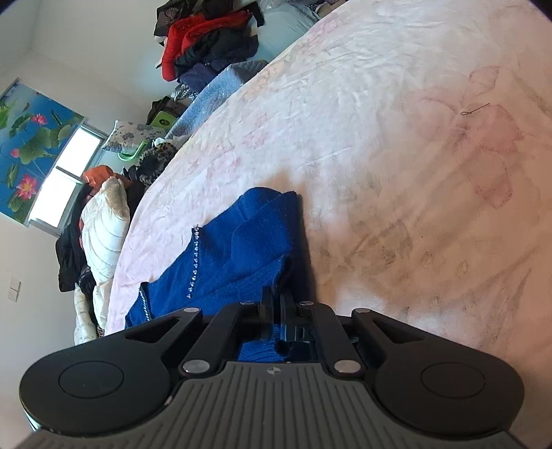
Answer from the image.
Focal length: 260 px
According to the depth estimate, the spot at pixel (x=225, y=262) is 9.2 inches from the camera.
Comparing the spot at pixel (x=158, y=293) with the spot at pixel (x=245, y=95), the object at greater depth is the spot at pixel (x=245, y=95).
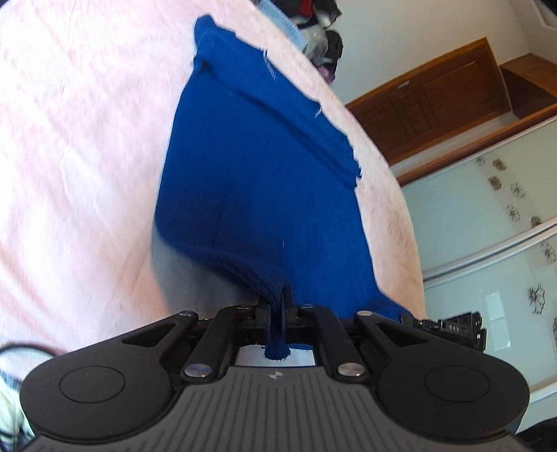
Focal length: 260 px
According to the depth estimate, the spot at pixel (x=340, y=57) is 74.9 inches from the camera.
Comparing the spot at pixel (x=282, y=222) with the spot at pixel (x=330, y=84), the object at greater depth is the spot at pixel (x=330, y=84).
